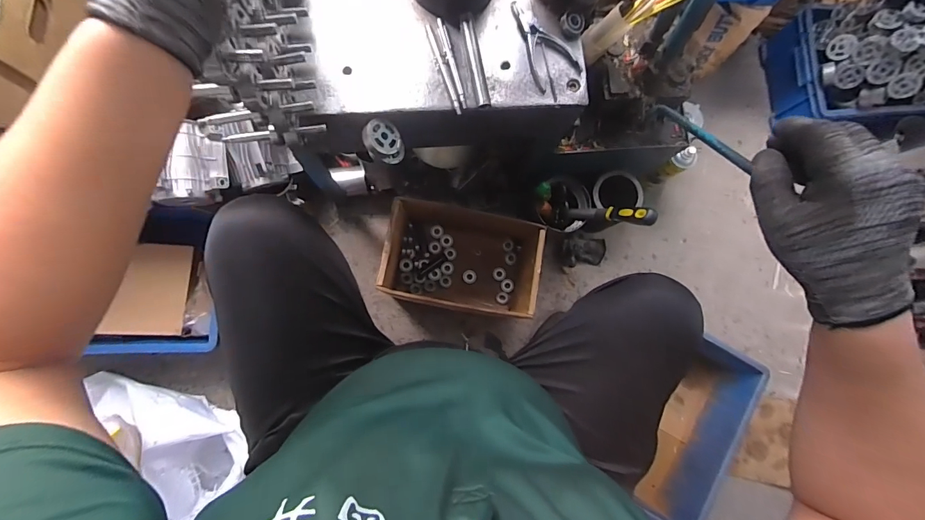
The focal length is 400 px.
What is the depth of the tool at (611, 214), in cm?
78.5
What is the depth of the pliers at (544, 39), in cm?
58.8
